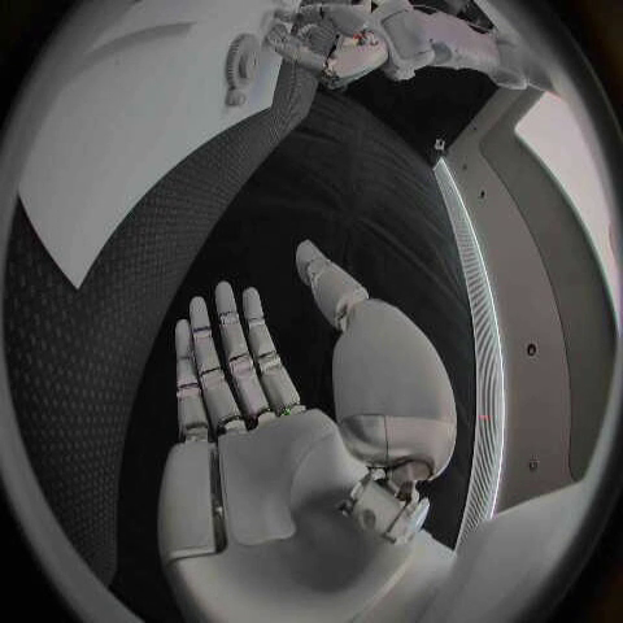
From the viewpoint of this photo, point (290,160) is 0.398 m away.
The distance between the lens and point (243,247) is 0.303 m.
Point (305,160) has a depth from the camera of 0.415 m.
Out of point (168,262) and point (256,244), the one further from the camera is point (256,244).
